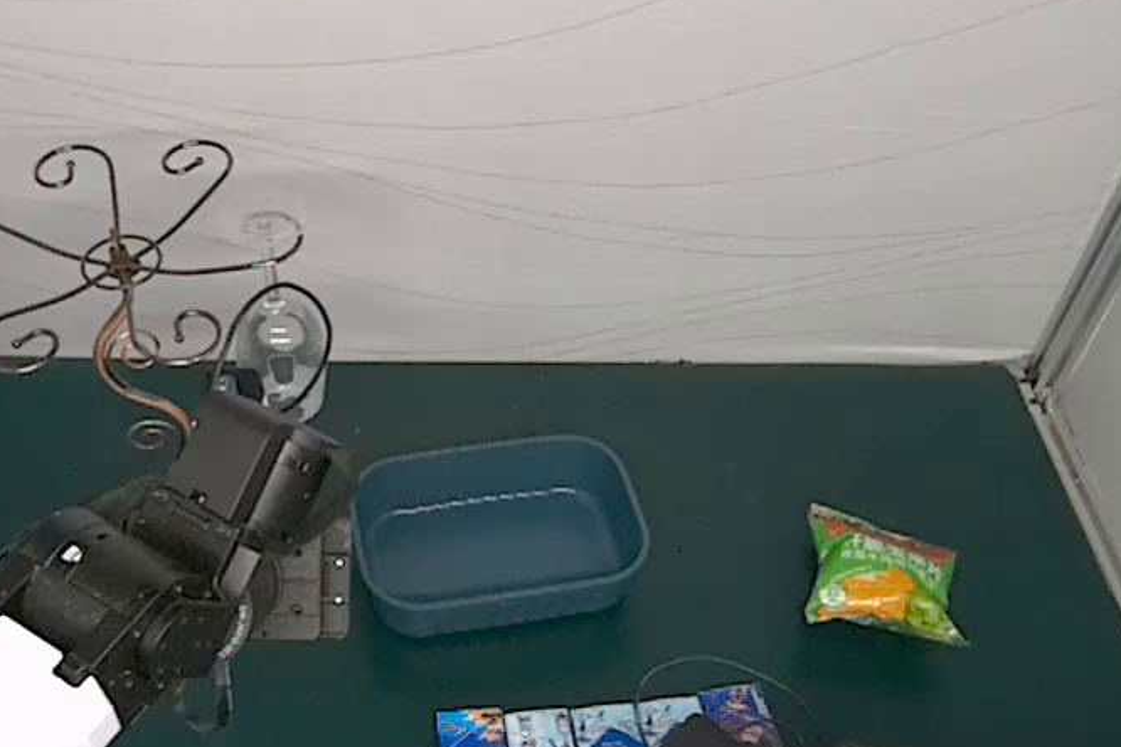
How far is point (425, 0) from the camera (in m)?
0.974
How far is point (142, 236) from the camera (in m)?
0.881
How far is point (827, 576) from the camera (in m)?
1.028
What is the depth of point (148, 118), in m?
1.053
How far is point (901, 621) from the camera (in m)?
1.007
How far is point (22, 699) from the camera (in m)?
0.485
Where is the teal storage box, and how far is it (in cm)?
(475, 537), 110.5 cm
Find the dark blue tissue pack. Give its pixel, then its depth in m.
(472, 742), 0.944 m
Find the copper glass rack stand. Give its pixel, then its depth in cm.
(132, 258), 86.8 cm
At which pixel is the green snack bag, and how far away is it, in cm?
(877, 579), 101.3 cm
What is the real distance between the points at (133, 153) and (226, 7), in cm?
14.6
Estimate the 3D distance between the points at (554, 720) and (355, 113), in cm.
53.4
